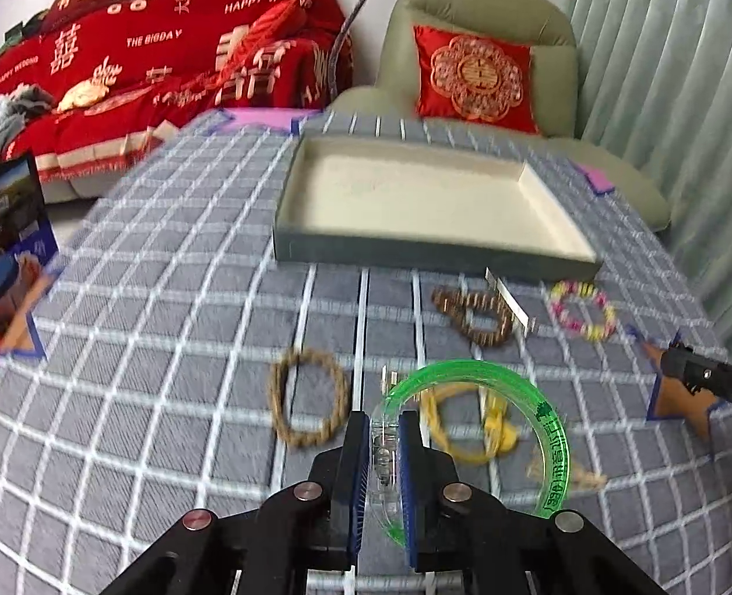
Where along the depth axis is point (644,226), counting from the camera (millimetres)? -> 445 mm
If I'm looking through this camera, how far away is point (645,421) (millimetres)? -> 205 mm
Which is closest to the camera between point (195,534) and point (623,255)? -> Point (195,534)
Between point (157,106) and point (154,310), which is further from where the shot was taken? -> Point (157,106)
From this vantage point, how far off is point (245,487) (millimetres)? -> 159 mm
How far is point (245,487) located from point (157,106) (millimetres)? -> 1165 mm
